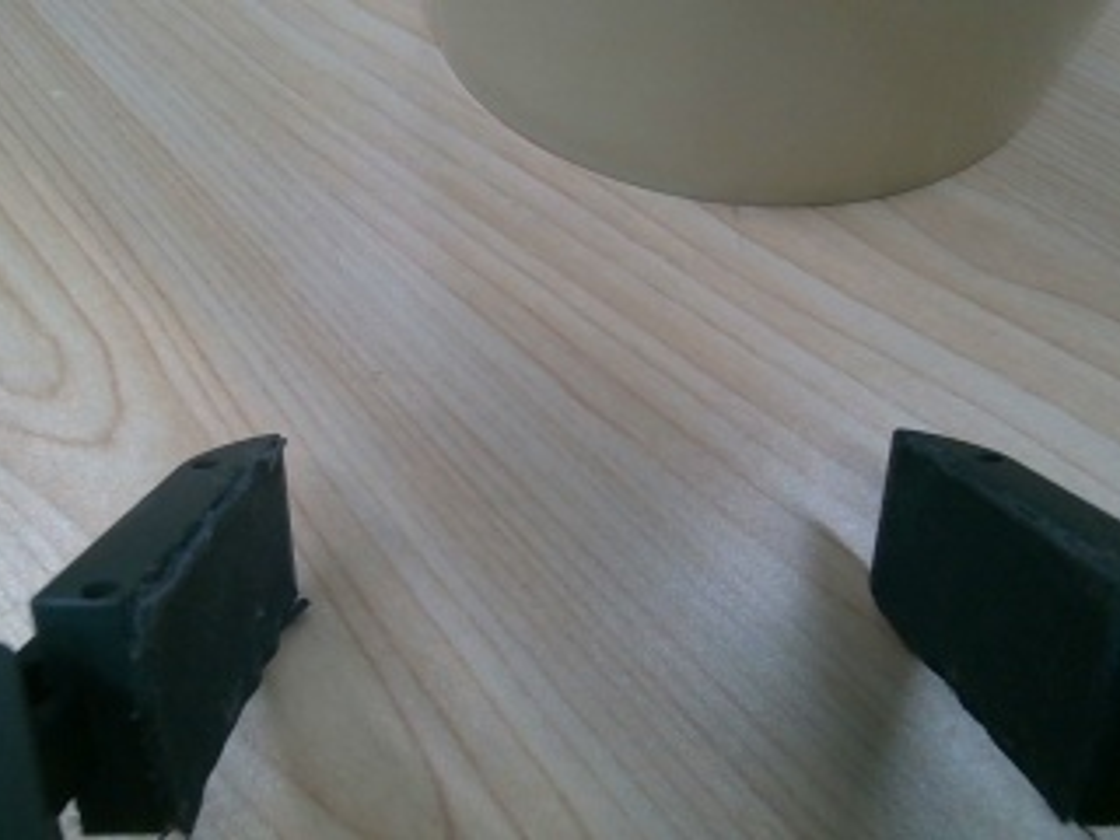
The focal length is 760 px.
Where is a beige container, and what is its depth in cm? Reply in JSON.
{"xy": [726, 99], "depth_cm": 11.7}
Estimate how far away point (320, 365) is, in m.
0.119
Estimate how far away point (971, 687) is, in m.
0.075
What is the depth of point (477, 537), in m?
0.105
